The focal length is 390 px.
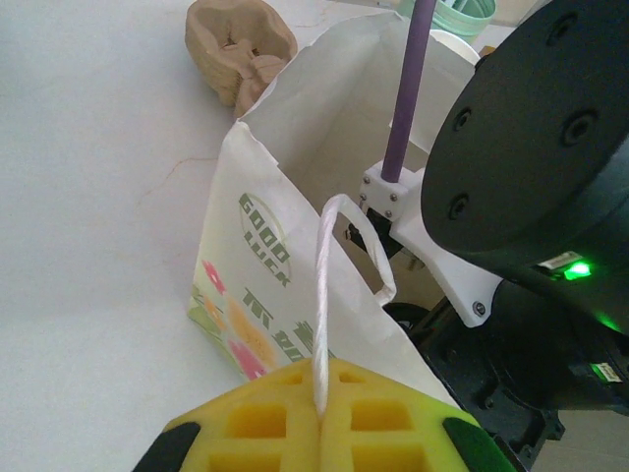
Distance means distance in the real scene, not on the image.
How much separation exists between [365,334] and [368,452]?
0.194ft

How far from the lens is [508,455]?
0.145m

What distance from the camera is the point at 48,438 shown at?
277 mm

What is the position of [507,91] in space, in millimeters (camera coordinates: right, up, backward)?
(41, 30, -81)

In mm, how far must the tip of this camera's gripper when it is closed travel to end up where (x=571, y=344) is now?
90

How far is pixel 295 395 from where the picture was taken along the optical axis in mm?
73

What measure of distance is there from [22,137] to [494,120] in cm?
42.7

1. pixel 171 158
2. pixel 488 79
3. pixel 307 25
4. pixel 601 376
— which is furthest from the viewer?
pixel 307 25

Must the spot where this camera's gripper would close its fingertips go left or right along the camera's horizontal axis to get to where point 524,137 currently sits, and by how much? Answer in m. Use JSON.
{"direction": "right", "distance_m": 0.038}

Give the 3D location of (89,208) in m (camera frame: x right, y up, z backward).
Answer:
(-0.208, 0.024, -0.355)

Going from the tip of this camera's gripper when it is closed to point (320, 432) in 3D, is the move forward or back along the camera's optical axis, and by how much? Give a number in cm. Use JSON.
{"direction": "back", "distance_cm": 3.1}

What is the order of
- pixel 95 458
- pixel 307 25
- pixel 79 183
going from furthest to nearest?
1. pixel 307 25
2. pixel 79 183
3. pixel 95 458

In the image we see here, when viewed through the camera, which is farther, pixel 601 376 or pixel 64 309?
pixel 64 309

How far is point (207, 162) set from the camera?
41.6 cm

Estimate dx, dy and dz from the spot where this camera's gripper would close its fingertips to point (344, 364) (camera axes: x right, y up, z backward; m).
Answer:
(0.005, 0.006, 0.006)

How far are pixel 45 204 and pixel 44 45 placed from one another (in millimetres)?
193

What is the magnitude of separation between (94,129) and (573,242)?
1.427ft

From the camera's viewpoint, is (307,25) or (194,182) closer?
(194,182)

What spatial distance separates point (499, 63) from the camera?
87 millimetres

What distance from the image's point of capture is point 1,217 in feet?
1.074

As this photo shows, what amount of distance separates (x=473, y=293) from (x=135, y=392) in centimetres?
27.7

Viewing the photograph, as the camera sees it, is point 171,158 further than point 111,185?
Yes

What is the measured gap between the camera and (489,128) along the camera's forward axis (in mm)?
83

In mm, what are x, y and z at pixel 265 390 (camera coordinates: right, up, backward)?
(-10, -30, -75)

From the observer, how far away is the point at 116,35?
44.7 centimetres

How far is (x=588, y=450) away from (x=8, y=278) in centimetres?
58.9

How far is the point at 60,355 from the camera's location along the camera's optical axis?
11.84 inches
